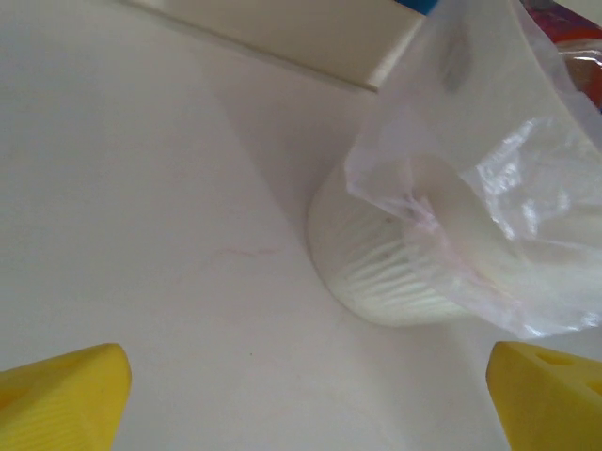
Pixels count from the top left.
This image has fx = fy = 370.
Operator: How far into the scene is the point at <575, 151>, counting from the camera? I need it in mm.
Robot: It's 174 mm away.
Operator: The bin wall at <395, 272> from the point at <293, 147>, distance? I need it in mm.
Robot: They're about 239 mm apart.
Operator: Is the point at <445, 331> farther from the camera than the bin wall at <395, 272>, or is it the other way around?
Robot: That's the point at <445, 331>.
